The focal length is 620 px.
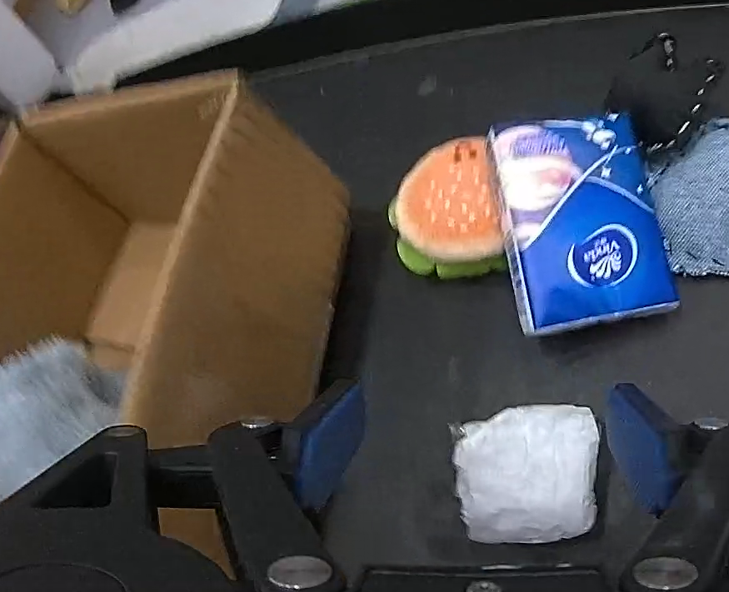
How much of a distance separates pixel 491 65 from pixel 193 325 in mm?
188

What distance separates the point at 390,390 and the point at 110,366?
154 millimetres

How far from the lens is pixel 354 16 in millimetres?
299

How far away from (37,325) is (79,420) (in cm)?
10.7

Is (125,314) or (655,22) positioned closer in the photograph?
(655,22)

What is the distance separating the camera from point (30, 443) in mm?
190

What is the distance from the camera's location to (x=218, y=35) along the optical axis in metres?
1.275

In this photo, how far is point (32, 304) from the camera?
281mm

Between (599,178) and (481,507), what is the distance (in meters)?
0.114

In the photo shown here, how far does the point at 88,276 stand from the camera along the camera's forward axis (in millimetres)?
314

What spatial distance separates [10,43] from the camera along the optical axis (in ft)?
4.593

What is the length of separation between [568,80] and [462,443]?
0.547 ft

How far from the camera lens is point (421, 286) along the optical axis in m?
0.246

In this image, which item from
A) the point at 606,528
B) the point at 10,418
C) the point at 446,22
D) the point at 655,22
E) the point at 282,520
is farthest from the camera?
the point at 446,22

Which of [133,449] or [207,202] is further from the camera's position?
[207,202]

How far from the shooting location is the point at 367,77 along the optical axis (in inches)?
12.21

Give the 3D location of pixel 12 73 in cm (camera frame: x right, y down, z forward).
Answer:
(-97.9, -55.6, 140.5)

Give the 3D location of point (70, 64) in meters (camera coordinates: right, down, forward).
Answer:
(-0.901, -0.646, 1.604)

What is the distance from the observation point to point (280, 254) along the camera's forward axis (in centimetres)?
21.3

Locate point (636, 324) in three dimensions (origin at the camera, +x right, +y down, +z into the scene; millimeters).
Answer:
(94, 11, 202)

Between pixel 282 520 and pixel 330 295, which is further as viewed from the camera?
pixel 330 295

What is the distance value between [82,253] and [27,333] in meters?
0.054

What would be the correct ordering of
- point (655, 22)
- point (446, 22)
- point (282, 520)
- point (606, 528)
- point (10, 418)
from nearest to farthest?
point (282, 520), point (606, 528), point (10, 418), point (655, 22), point (446, 22)
